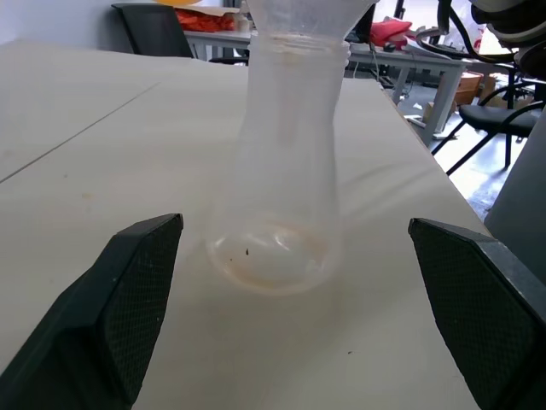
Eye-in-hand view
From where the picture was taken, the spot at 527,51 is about 329 mm away.
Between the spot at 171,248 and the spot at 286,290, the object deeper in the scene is the spot at 286,290.
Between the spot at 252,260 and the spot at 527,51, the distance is 347 mm.
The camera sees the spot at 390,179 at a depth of 339 mm.
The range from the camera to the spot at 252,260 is 200 mm.
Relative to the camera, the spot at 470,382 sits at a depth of 72 mm.
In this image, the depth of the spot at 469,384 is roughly 72 mm.
